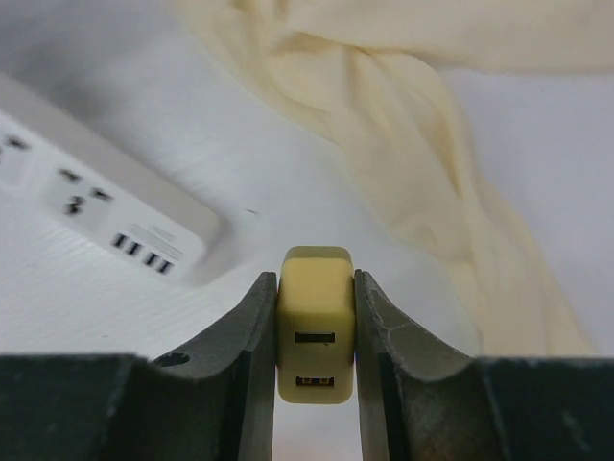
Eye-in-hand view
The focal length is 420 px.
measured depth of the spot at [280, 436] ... 29.5 cm
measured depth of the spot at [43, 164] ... 23.6 cm
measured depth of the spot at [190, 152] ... 30.6 cm
